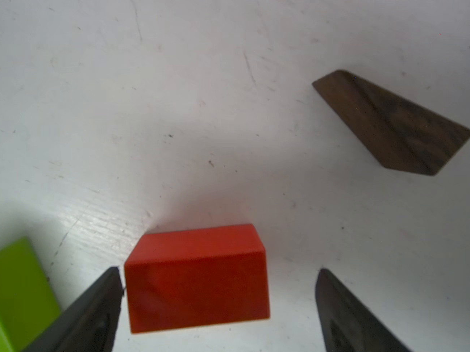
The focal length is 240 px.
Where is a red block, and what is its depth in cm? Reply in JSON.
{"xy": [195, 274], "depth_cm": 9.7}
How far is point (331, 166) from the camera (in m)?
0.13
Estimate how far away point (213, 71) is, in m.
0.13
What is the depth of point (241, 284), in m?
0.10
